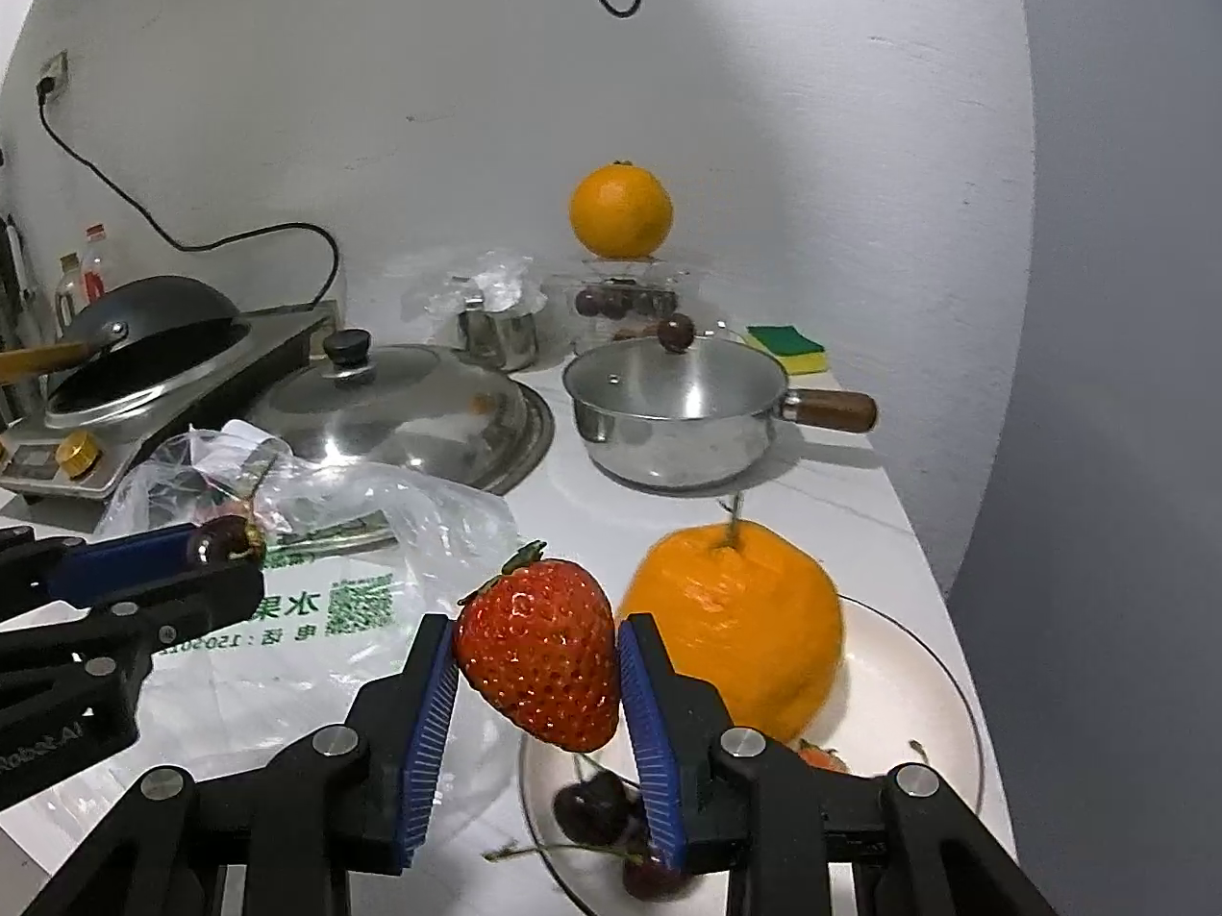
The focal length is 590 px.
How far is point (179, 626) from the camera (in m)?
0.126
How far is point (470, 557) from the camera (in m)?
0.288
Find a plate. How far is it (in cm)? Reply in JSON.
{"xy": [919, 690], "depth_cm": 20.4}
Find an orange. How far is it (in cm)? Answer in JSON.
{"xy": [736, 624], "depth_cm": 17.9}
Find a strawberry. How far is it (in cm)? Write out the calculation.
Location: (539, 652)
Edge pixels: (497, 710), (607, 600)
Size in the image = sqrt((607 - 497)^2 + (710 - 600)^2) = 156 px
True size ≈ 3.1 cm
Depth = focal length * true size / size in the image = 590 * 3.1 / 156 = 11.7 cm
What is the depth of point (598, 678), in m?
0.110
